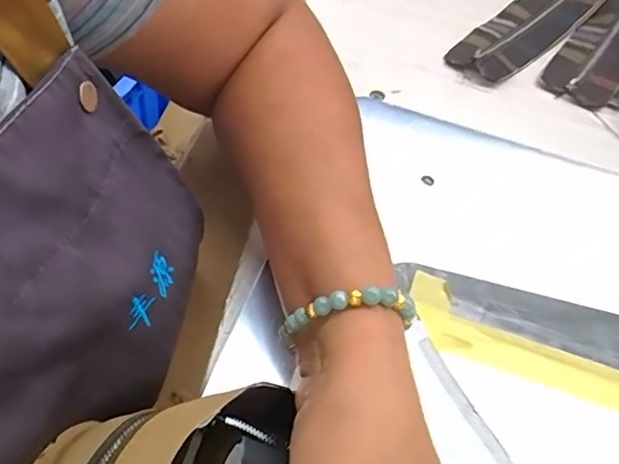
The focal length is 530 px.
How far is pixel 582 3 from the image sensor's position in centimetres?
56.4

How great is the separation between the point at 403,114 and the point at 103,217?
0.28 metres

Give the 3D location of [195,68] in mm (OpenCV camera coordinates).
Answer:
(-65, -90, 296)

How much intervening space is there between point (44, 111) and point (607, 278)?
37.3cm

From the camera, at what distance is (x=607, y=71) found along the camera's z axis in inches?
19.31

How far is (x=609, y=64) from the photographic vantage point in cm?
49.7

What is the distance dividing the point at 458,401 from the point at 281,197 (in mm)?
138

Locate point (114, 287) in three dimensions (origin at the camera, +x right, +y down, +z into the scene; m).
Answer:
(-0.077, 0.022, 0.199)

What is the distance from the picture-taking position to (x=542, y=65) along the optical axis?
499mm

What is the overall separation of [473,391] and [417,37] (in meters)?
0.33

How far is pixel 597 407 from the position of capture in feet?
1.01

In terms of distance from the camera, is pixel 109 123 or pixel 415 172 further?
pixel 415 172

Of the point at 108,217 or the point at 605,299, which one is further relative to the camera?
the point at 605,299

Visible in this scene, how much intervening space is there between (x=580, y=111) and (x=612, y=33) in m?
0.11

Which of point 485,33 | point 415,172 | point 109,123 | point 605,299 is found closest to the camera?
point 109,123

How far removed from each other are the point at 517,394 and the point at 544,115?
0.25 meters

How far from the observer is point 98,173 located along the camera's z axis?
0.678 feet

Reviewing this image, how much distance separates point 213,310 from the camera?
31.7 cm

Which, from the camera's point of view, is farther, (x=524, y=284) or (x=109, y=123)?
(x=524, y=284)

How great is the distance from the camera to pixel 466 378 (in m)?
0.30

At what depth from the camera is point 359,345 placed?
0.676ft

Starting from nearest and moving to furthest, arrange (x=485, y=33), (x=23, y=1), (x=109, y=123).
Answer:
(x=23, y=1) → (x=109, y=123) → (x=485, y=33)

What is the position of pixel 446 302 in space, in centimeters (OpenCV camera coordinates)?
(7.7, 4.3, 33.0)
